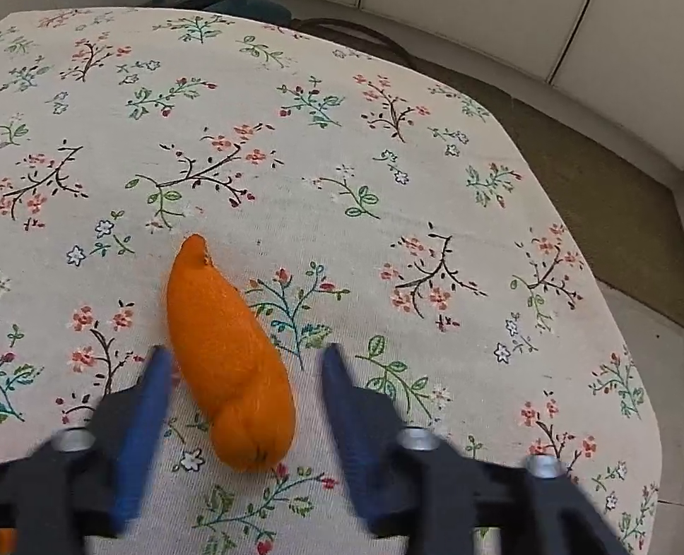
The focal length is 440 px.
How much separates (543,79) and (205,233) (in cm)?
80.6

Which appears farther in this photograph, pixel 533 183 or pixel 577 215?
pixel 577 215

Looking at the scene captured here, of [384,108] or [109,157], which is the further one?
[384,108]

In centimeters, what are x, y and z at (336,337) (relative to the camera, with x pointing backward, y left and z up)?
(-18.1, 0.2, -2.5)

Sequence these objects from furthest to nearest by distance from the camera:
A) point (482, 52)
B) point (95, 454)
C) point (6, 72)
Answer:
point (482, 52) → point (6, 72) → point (95, 454)

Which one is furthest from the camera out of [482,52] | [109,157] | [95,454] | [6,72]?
[482,52]

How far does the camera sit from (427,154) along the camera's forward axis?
0.806 ft

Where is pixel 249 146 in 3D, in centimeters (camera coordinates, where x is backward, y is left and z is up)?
(-21.6, 4.7, 6.8)

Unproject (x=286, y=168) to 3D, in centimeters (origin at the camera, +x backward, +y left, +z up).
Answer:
(-21.5, 2.7, 5.5)

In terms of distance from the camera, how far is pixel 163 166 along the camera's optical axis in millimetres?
198

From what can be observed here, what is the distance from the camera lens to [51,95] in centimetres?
20.9

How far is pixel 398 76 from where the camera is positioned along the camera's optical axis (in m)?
0.28

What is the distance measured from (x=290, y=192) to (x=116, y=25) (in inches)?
8.00

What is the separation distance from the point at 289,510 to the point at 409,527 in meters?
0.09

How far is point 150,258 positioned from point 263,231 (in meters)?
0.05

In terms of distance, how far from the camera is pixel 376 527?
0.07 meters

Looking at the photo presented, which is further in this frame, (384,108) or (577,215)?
(577,215)

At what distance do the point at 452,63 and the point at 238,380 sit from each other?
2.777 ft

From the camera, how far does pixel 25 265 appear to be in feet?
0.53

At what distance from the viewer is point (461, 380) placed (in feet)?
0.61

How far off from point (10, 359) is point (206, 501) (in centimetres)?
10.0

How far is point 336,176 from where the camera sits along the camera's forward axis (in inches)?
8.64

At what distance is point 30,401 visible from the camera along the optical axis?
135 mm
